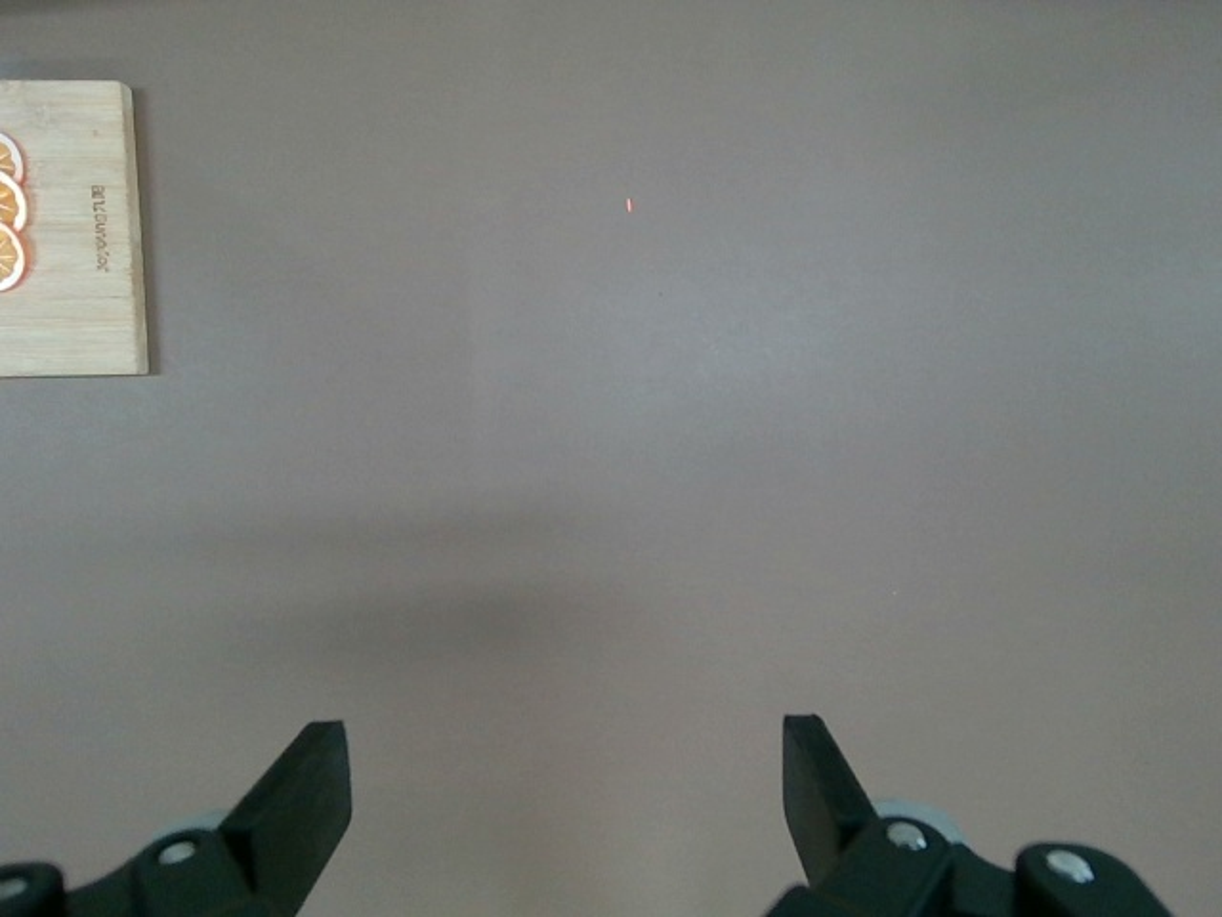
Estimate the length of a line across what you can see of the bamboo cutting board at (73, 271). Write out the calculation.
Actual size: about 24.2 cm
Edges: (73, 83), (73, 375)
Size in the image = 375 - 83 = 292 px
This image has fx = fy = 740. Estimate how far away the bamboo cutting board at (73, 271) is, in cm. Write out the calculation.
Distance = focal length * actual size / size in the image = 740 * 24.2 / 292 = 61.3 cm
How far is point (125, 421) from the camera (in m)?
0.643
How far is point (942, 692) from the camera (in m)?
0.673
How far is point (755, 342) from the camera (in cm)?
64.7
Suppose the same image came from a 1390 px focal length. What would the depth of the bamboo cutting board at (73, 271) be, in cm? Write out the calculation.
Distance = focal length * actual size / size in the image = 1390 * 24.2 / 292 = 115.2 cm
